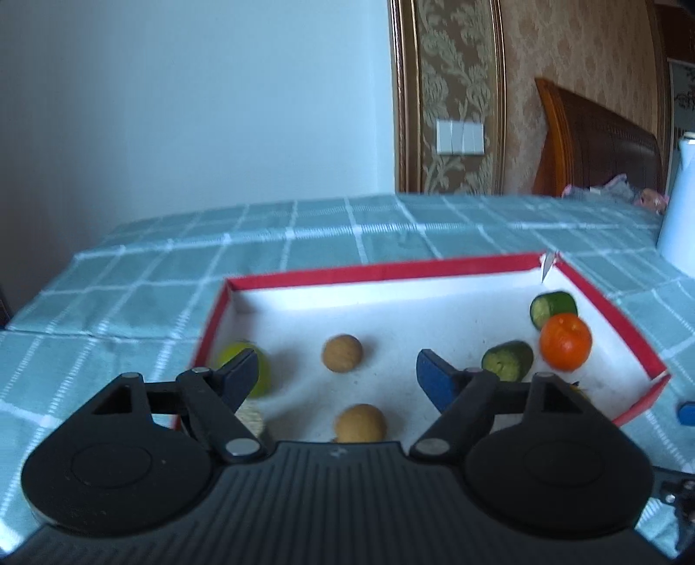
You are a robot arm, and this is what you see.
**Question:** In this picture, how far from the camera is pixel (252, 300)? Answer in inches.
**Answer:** 10.6

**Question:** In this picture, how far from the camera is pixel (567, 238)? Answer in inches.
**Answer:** 15.7

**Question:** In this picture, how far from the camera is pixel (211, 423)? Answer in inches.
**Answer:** 2.7

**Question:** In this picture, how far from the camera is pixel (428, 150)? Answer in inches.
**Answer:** 30.7

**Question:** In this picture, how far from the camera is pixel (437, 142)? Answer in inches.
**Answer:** 30.5

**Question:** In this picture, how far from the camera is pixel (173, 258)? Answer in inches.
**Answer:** 15.4

